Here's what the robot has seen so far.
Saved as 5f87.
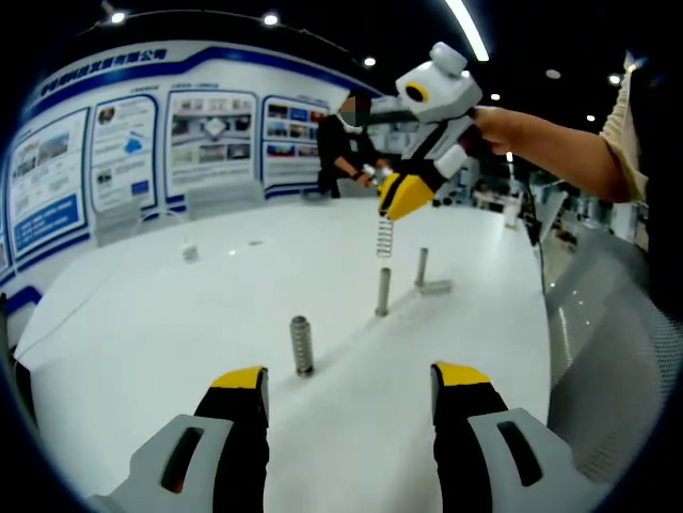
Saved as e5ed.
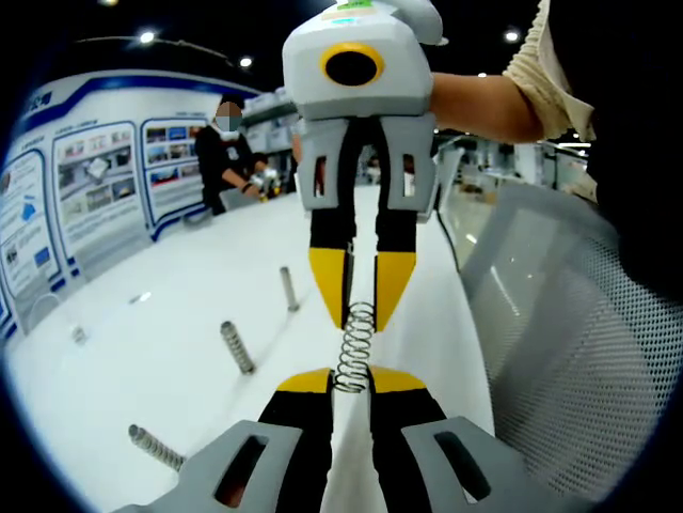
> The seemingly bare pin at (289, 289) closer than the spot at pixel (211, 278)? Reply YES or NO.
YES
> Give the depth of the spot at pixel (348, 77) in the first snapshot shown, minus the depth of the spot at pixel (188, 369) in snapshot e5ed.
228 cm
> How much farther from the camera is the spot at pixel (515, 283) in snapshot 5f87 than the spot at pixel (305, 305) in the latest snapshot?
5 cm
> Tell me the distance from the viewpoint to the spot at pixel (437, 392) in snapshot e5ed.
15 cm
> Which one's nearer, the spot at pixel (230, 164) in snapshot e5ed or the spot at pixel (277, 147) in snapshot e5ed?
The spot at pixel (230, 164) in snapshot e5ed
